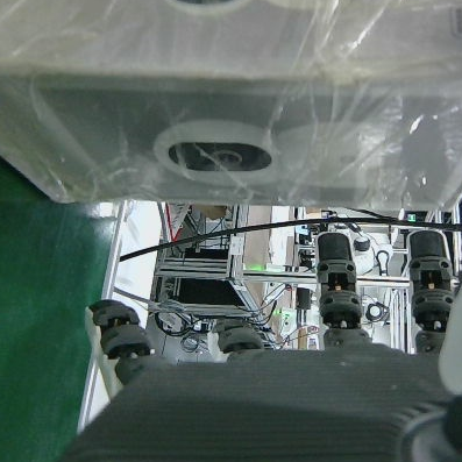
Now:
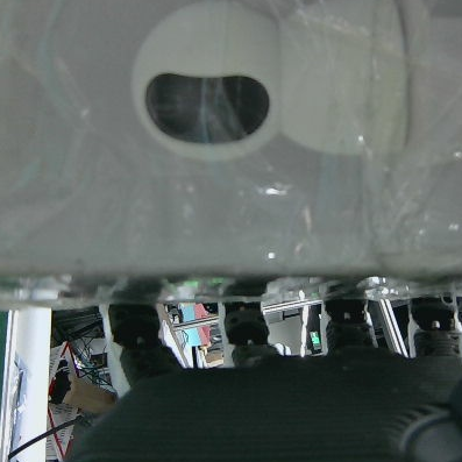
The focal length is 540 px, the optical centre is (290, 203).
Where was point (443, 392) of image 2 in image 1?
on the gripper
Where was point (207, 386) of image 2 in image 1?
on the gripper
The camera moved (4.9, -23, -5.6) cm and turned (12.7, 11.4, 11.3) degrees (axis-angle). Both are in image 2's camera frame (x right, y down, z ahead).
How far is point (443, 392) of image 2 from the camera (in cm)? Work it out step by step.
Same point in image 1: it moves with the camera, so can't triangulate
Depth by eye ≈ 11.2 cm
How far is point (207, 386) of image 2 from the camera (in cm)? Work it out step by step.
Same point in image 1: it moves with the camera, so can't triangulate
Depth by eye ≈ 11.7 cm
